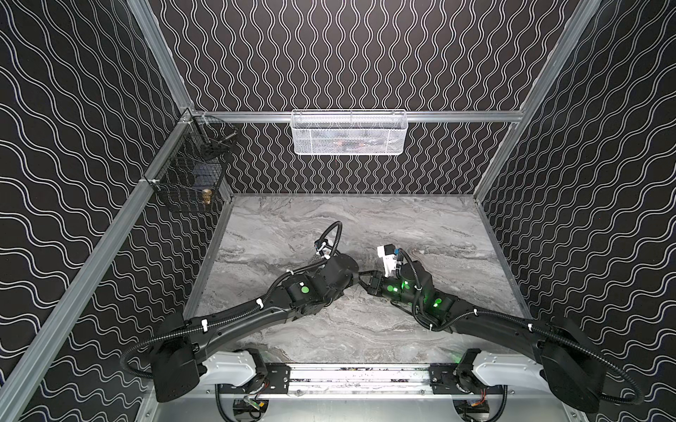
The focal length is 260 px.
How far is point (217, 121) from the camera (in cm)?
93.3
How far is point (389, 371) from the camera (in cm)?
78.3
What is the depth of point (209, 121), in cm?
93.4
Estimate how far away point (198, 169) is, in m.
0.911
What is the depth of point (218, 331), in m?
0.437
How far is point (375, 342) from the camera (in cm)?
82.9
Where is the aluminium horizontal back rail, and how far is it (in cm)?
(197, 116), 92.6 cm
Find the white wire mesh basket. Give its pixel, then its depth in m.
(371, 135), 0.962 m
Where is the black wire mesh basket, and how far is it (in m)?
(189, 178), 0.948 m
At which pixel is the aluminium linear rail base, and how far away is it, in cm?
(325, 381), 77.0 cm
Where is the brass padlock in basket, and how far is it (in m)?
(206, 193), 0.820 m
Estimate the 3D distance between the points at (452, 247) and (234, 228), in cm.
89.9
